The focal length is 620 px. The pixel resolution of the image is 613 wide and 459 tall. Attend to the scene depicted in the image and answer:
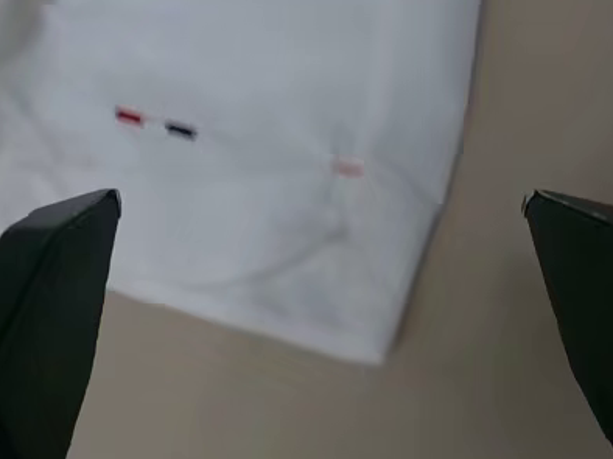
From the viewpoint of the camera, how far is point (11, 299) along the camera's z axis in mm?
64

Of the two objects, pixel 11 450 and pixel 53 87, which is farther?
pixel 53 87

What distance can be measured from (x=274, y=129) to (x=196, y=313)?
0.195 ft

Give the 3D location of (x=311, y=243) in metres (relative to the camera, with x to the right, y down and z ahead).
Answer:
(0.001, 0.004, 0.174)

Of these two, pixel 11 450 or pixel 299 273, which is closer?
pixel 11 450

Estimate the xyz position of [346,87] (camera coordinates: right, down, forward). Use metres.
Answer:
(0.012, -0.042, 0.179)

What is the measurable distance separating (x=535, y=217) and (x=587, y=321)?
0.02m

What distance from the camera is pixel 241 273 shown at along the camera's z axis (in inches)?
7.09

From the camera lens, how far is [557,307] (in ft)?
0.32

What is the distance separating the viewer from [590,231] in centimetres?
8.8

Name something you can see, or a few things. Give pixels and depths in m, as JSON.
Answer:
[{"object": "hem", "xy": [153, 123], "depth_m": 0.205}]

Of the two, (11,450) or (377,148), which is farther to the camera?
(377,148)

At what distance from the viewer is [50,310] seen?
7.1 cm

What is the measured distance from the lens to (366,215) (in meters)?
0.17

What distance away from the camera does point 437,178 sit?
162mm

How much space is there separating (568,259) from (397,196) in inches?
2.89

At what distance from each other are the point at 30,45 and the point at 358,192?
0.504 feet

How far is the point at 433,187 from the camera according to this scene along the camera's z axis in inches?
6.39
